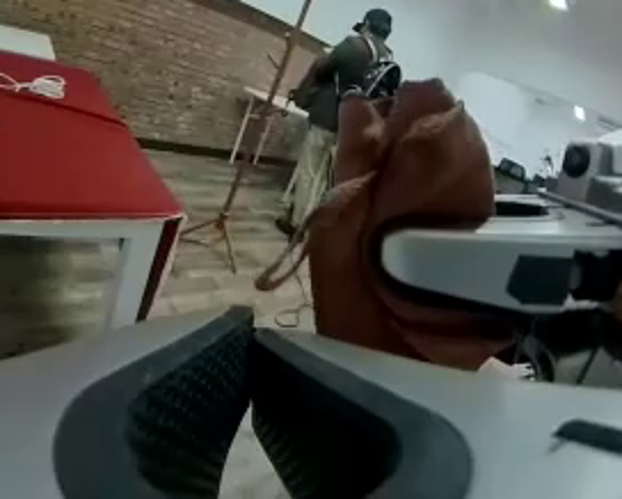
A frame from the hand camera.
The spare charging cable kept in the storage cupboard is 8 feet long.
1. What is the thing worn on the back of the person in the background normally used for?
Carrying belongings
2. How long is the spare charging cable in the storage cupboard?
8 feet
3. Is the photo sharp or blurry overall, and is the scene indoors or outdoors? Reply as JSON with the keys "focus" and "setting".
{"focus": "blurry", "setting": "indoors"}
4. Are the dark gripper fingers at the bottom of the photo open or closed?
Closed, with the tips together
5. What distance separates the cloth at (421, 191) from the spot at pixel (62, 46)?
Best guess: 2.6 m.
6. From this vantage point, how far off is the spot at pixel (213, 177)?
Roughly 2.7 m.
